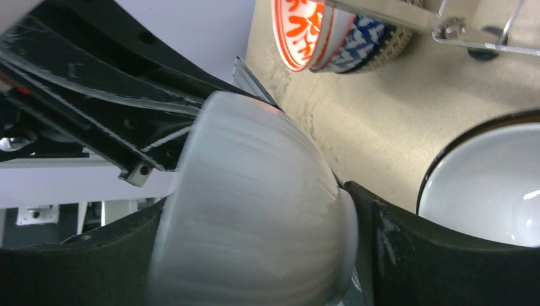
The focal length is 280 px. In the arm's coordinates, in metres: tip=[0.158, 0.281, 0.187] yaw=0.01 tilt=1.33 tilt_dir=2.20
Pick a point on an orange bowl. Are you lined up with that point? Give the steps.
Orange bowl: at (302, 17)
Spot straight below the gripper: (472, 178)
Gap right in the image: about -0.106 m
Gap up in the image: about 0.160 m
Image right, in the arm's axes = (cos(yaw), sin(yaw)) = (cos(0.01), sin(0.01)) = (1.000, 0.010)
Image up, in the arm's axes = (-sin(yaw), cos(yaw)) = (-0.010, 1.000)
Move = gap right * image right + gap up * image up = -0.106 * (1.000, 0.010) + 0.160 * (-0.010, 1.000) = (-0.108, 0.159) m
New position = tip + move = (0.158, 0.281) + (-0.108, 0.159) = (0.050, 0.440) m
Length of the move = sqrt((-0.108)^2 + 0.159^2) = 0.192 m
Lined up (within 0.02 m)? 0.192 >= 0.02, so no
